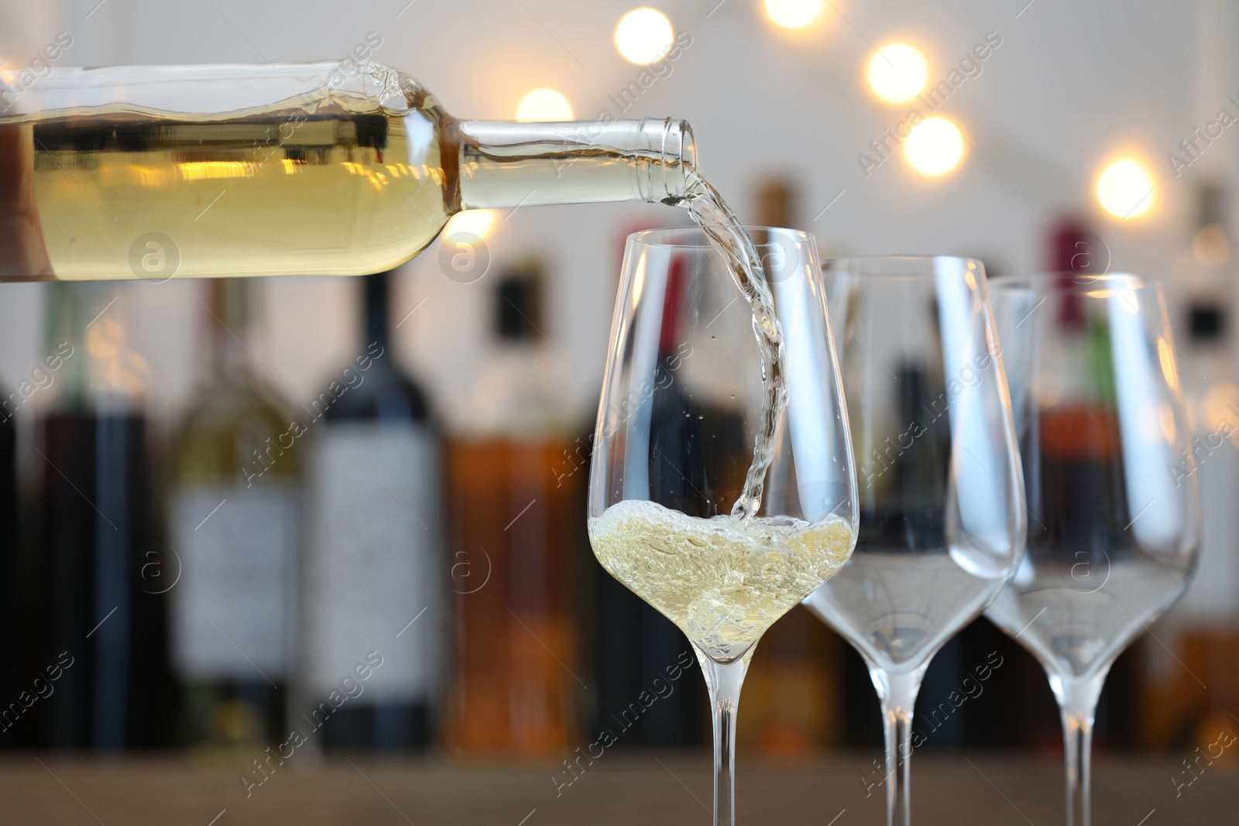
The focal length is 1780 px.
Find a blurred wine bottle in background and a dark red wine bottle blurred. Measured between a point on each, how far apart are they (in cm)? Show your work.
Blurred wine bottle in background: pixel (796, 638), depth ≈ 94.2 cm
Dark red wine bottle blurred: pixel (101, 540), depth ≈ 92.6 cm
Gap across the image ≈ 36.7 cm
Depth gap = 94.2 - 92.6 = 1.6 cm
Straight-line distance = √(gap across the image² + depth gap²) = √(36.7² + 1.6²) = 36.7 cm
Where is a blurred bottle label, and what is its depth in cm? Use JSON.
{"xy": [375, 559], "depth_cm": 90.4}
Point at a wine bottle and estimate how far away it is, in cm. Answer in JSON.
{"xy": [514, 543], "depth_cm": 93.4}
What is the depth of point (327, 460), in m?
0.91
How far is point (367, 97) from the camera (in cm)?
65.1
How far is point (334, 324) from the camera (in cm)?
108.5
